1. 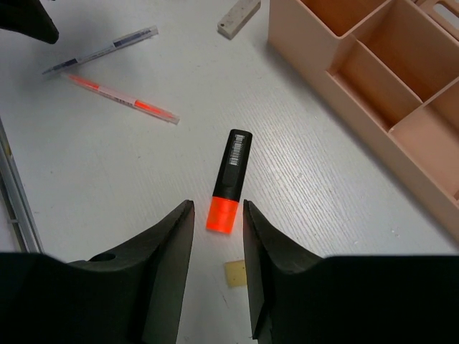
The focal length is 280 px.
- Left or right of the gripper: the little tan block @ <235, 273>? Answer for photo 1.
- Right.
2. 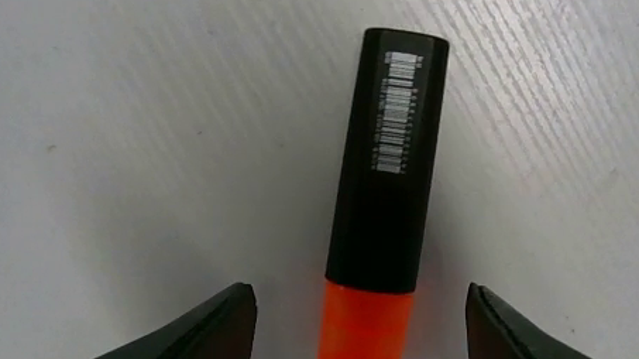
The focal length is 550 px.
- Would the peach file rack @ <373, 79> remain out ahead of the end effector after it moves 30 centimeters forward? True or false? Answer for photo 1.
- False.
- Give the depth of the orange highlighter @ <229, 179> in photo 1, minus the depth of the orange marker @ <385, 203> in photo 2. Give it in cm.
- 12.0 centimeters.
